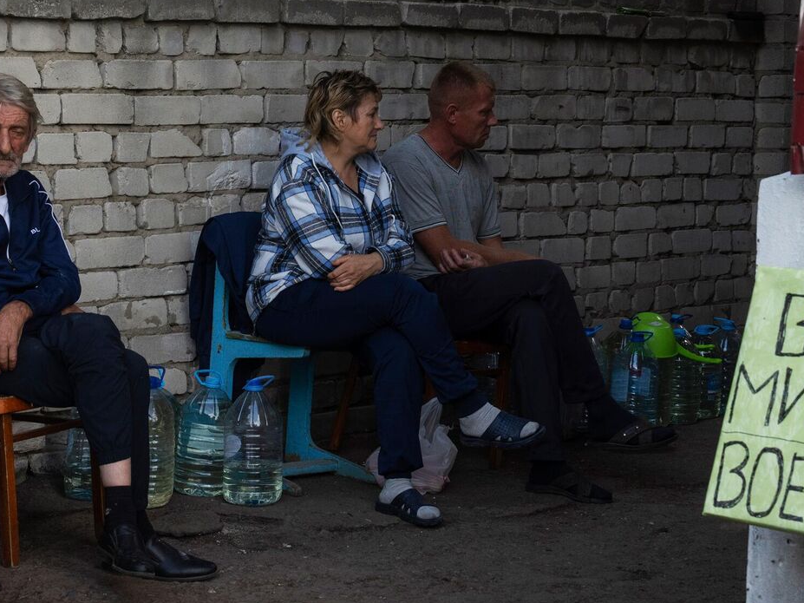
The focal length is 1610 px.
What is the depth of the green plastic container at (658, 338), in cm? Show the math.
Endpoints: (640, 312), (675, 357)
True size ~ 26.3 cm
Size in the image = sqrt((675 - 640)**2 + (357 - 312)**2) = 57 px
Depth = focal length * true size / size in the image = 1610 * 26.3 / 57 = 742.9 cm
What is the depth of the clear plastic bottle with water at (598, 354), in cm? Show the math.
Endpoints: (593, 325), (603, 378)
True size ~ 25.3 cm
Size in the image = sqrt((603 - 593)**2 + (378 - 325)**2) = 54 px
Depth = focal length * true size / size in the image = 1610 * 25.3 / 54 = 754.3 cm
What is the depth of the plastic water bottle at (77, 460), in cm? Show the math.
Endpoints: (75, 427), (77, 500)
True size ~ 25.7 cm
Size in the image = sqrt((77 - 75)**2 + (500 - 427)**2) = 73 px
Depth = focal length * true size / size in the image = 1610 * 25.7 / 73 = 566.8 cm
